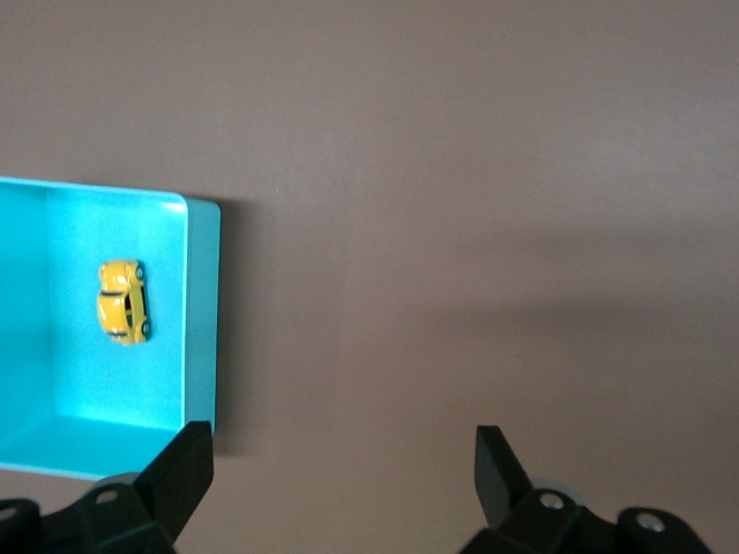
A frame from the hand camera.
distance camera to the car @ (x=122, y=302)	52.2 cm
